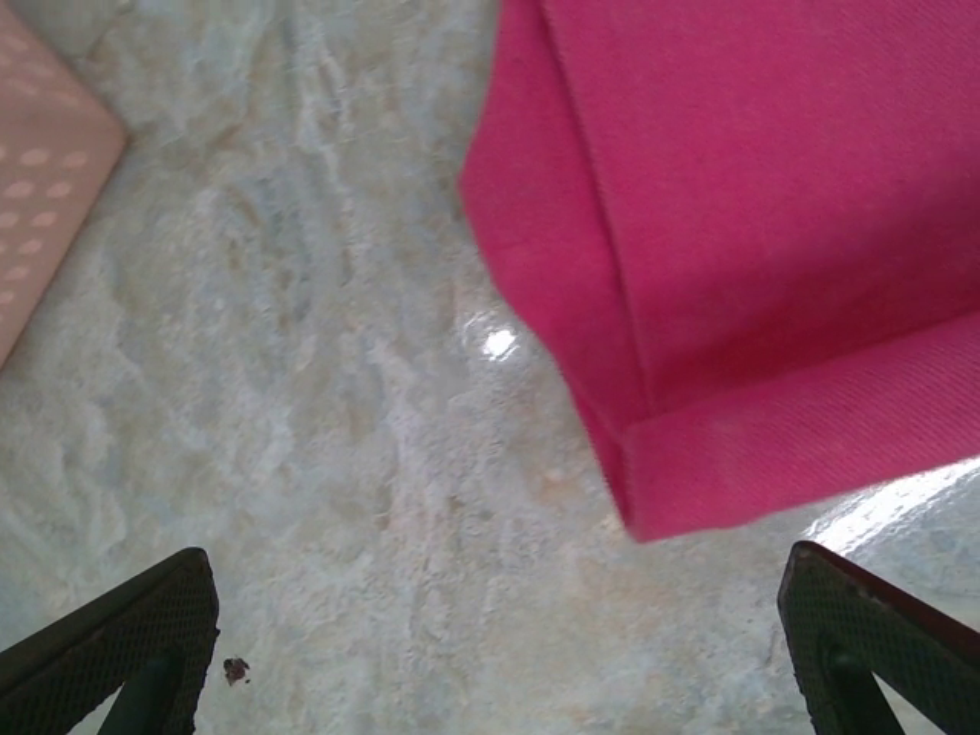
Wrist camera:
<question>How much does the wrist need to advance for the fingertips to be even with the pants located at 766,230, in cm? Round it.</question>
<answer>10 centimetres.</answer>
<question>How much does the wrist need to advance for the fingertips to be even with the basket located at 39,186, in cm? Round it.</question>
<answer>16 centimetres.</answer>
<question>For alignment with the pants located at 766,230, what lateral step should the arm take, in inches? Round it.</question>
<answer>3 inches right.</answer>
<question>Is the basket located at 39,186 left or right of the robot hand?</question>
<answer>Left.</answer>
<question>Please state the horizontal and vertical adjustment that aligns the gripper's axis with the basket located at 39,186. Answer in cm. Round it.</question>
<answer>17 centimetres left / 4 centimetres up.</answer>
